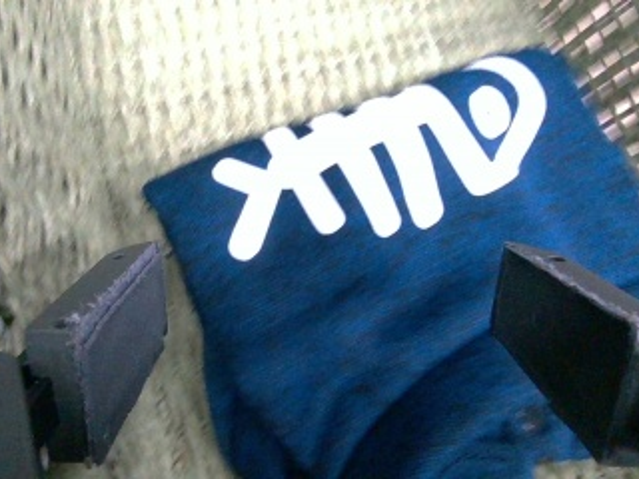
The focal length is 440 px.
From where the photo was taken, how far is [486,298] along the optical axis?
0.193 metres

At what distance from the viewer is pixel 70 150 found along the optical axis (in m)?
0.167

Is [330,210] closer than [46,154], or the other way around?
[46,154]

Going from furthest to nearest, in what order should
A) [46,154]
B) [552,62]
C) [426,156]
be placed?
[552,62]
[426,156]
[46,154]

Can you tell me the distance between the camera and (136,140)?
208 mm

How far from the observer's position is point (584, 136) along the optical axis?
0.731 ft

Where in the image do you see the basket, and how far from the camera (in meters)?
(68, 110), 0.181 meters

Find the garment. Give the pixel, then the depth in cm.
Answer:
(388, 300), 19.1 cm

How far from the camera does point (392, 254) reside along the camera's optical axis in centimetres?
19.5

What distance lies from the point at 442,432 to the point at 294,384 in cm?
6.1

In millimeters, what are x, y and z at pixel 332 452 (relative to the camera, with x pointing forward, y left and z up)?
(176, -5, -86)

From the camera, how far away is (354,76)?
233 mm

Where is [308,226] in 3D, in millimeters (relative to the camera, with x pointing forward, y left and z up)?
(192, 5, 6)

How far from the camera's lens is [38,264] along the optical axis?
4.47 inches

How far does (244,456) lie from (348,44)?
0.210 metres

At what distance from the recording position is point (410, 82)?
23.6 cm

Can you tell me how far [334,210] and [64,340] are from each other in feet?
0.474

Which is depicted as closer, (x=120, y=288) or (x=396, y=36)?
(x=120, y=288)

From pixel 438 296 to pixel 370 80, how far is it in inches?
4.71
